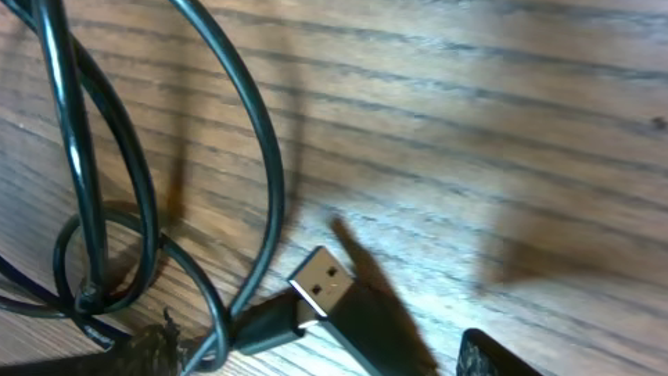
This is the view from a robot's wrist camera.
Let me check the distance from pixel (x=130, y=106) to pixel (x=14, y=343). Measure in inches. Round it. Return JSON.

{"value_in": 6}

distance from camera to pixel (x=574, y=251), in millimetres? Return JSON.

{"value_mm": 98}

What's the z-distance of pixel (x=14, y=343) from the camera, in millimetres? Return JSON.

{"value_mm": 199}

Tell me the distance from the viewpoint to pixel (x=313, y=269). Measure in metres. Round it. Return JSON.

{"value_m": 0.11}

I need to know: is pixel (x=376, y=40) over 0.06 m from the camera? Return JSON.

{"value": true}

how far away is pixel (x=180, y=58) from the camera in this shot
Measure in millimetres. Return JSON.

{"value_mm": 114}

